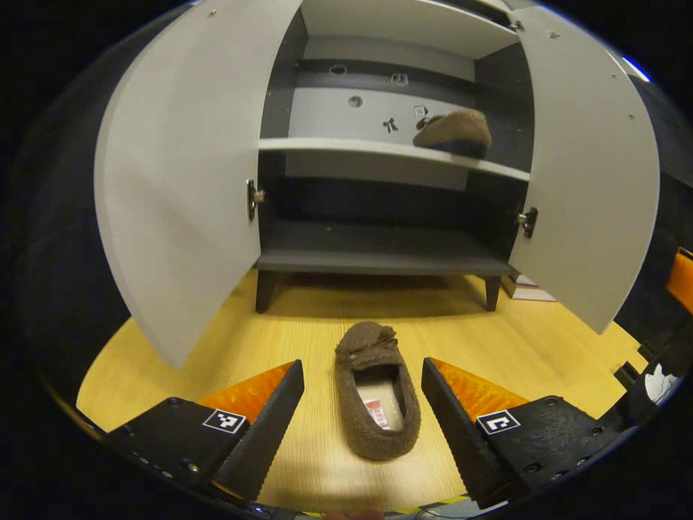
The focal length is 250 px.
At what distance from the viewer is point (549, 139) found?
9.25 inches

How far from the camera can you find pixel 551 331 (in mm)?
346

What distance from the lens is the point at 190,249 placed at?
17.5 centimetres

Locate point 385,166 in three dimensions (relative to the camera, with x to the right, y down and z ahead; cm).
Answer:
(8.9, -25.4, 53.3)

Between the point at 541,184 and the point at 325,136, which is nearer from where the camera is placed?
the point at 541,184

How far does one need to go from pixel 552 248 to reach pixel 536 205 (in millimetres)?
92

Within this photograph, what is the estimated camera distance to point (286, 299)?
0.45 metres

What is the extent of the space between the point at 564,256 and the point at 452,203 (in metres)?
0.37

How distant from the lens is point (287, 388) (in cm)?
11.4

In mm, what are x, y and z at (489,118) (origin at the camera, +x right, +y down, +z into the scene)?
(333, -394, 410)

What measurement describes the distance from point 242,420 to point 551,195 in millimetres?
449

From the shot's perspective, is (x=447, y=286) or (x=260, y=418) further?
(x=447, y=286)

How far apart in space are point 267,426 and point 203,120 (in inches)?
9.39

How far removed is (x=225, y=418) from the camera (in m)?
0.07

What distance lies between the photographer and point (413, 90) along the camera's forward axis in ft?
1.45

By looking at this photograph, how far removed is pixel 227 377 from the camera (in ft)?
0.88

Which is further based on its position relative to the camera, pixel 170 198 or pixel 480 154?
pixel 480 154
